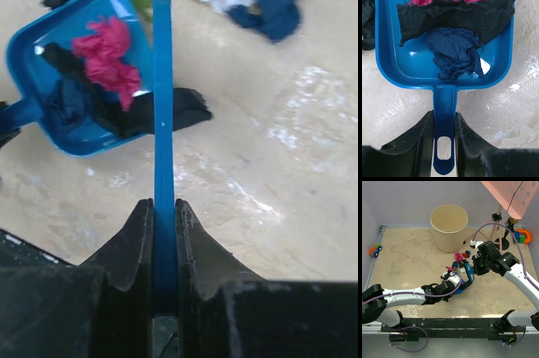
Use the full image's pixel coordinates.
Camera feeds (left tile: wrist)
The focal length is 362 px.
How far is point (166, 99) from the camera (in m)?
0.120
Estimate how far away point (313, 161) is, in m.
0.334
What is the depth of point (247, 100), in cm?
32.6
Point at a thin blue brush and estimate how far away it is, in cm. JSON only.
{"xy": [163, 109], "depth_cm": 12.0}
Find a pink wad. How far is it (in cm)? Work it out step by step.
Position in the image: (105, 54)
Edge pixels: (89, 22), (132, 94)
Size in the image = sqrt((132 - 89)^2 + (94 - 22)^2) = 84 px
Actual size: about 6.6 cm
Distance from the camera = focal length * actual size / size in the image = 362 * 6.6 / 84 = 28.4 cm
